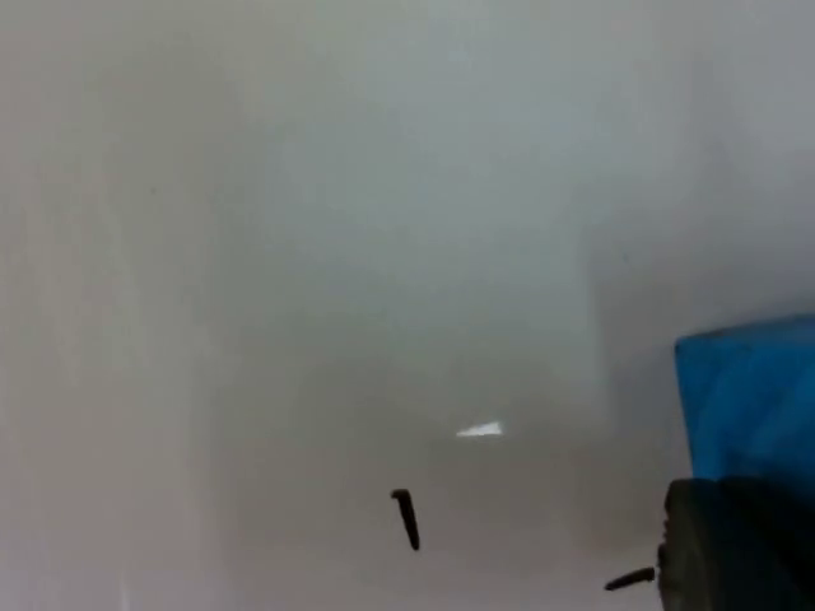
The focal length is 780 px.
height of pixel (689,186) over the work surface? It's 0 millimetres up.
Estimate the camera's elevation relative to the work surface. The camera is at 128 millimetres.
